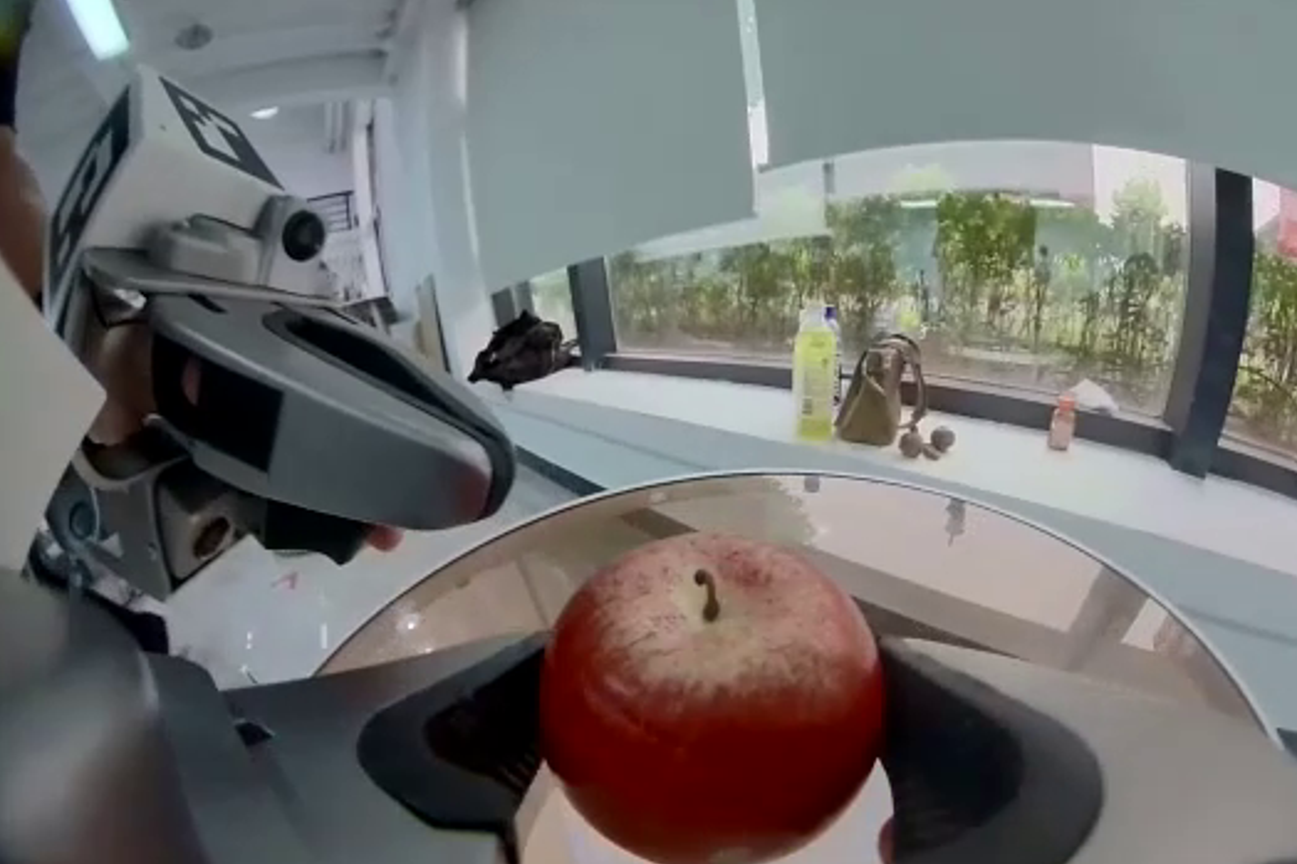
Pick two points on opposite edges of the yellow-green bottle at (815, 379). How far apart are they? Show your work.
Physical size ≈ 24.6 cm
Edges: (815, 305), (815, 439)
Apparent size = 439 − 305 = 134 px
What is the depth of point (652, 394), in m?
1.079
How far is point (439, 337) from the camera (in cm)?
216.4
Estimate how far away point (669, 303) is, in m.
1.341
